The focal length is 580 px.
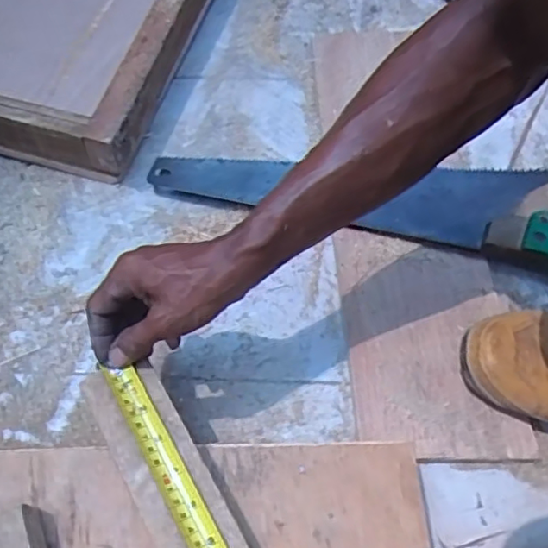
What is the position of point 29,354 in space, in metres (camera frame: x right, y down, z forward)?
(-0.239, 0.079, 0.543)

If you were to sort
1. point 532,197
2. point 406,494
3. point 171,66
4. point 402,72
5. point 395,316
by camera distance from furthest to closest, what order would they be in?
point 171,66 > point 532,197 > point 395,316 > point 406,494 > point 402,72

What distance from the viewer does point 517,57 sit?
1.219ft

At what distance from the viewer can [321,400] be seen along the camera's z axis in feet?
1.737

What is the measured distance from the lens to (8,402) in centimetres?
51.9

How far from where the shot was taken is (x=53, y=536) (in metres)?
0.396

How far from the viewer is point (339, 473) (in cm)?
43.0

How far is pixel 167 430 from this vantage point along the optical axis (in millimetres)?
406

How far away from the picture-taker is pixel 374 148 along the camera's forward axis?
0.389m

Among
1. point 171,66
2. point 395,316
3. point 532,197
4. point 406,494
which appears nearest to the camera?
point 406,494

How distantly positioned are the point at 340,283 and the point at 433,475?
0.191m

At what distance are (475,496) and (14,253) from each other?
503mm

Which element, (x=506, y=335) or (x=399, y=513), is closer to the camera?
(x=399, y=513)

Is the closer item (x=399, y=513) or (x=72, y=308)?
(x=399, y=513)

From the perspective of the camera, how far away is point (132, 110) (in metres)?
0.619

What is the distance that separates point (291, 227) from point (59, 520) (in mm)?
269

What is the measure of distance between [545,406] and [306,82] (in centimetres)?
45.8

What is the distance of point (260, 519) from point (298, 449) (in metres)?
0.058

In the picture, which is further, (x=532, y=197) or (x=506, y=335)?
(x=532, y=197)

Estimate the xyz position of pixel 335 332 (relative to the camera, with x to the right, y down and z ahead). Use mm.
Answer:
(58, 57, 562)

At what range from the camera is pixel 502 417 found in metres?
0.513

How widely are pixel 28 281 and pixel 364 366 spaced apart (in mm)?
350

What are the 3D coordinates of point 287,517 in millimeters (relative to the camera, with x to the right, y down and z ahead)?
(9, 176, 414)
